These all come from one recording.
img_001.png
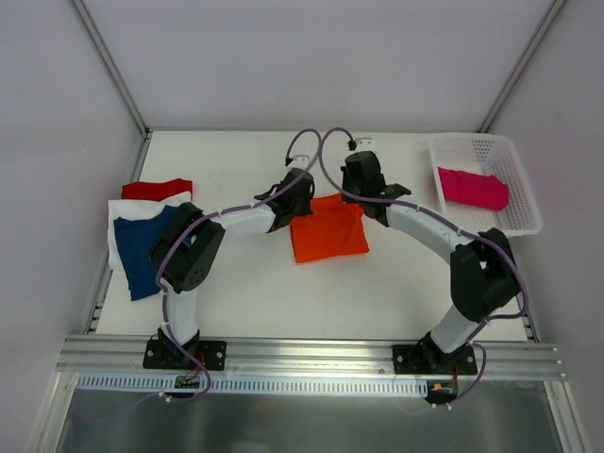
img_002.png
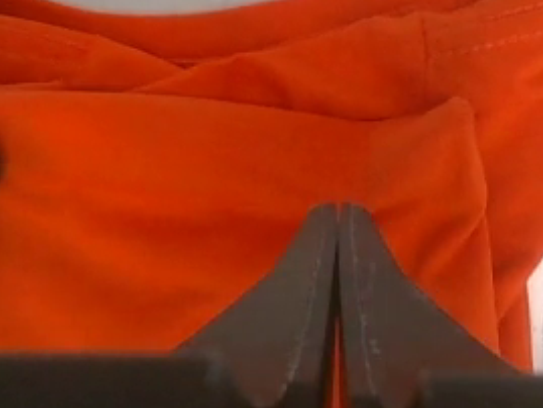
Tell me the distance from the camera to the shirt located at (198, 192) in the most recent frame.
26.1 centimeters
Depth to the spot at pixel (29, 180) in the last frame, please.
25.7 centimeters
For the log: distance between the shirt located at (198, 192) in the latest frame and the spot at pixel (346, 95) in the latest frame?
5.8 centimeters
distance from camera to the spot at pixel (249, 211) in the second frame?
26.1 centimeters
